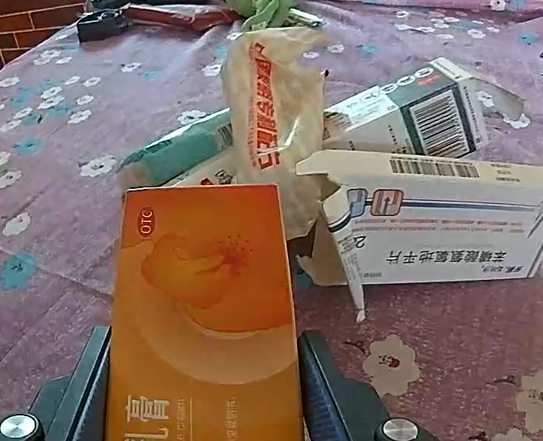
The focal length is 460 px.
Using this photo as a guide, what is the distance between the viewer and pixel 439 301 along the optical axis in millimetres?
190

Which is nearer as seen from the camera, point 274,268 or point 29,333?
point 274,268

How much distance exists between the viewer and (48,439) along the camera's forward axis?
0.233 ft

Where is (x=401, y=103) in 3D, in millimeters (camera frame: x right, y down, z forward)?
(57, -49, 189)

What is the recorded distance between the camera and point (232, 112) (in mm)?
195

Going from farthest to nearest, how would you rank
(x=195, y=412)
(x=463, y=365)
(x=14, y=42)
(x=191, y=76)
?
(x=14, y=42), (x=191, y=76), (x=463, y=365), (x=195, y=412)

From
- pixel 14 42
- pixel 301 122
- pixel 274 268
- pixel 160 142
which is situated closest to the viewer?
pixel 274 268

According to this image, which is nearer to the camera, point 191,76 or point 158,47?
point 191,76

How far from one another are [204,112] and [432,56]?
234mm

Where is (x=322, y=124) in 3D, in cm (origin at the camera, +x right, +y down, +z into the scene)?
(2.2, -4.0, 19.3)

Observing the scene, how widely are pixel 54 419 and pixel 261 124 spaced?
140mm

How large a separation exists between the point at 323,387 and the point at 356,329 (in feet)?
0.292

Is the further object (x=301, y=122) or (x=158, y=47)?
(x=158, y=47)

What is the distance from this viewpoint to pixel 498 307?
185 mm

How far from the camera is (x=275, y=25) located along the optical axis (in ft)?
1.569

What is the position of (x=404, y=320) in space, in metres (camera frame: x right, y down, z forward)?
(0.056, 0.041, 0.184)

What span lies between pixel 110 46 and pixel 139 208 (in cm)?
44.8

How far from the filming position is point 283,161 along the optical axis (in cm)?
17.1

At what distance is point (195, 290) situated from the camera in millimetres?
116

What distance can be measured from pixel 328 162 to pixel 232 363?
3.41 inches

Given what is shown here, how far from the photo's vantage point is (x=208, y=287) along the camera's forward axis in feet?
0.385

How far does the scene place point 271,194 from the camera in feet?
0.448

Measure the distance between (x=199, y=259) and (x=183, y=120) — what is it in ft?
0.753
